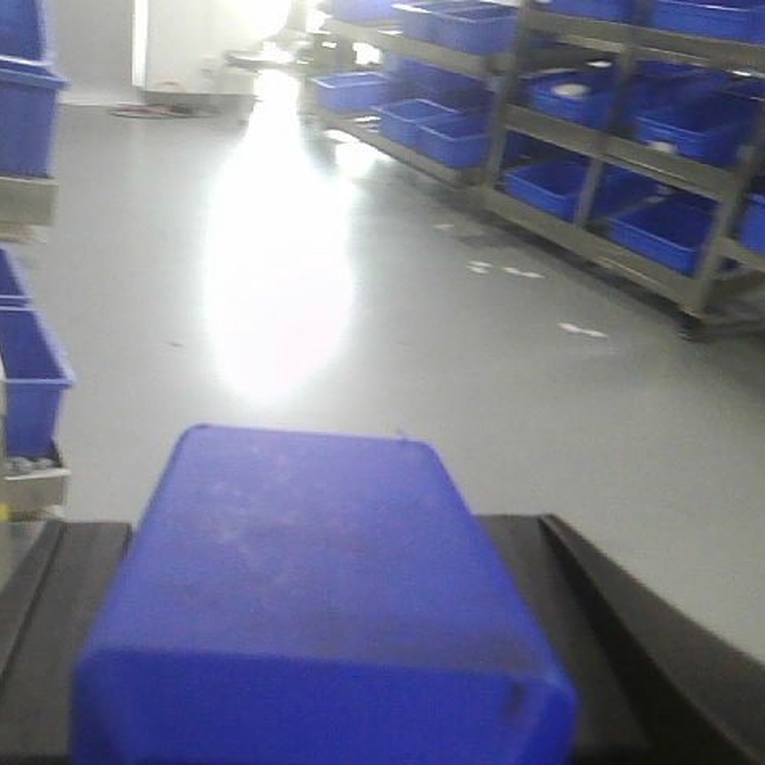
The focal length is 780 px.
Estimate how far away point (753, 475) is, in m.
2.093
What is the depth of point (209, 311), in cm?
284.1
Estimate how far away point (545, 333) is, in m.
2.893
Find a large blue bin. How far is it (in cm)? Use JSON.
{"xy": [313, 606], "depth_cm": 7.6}
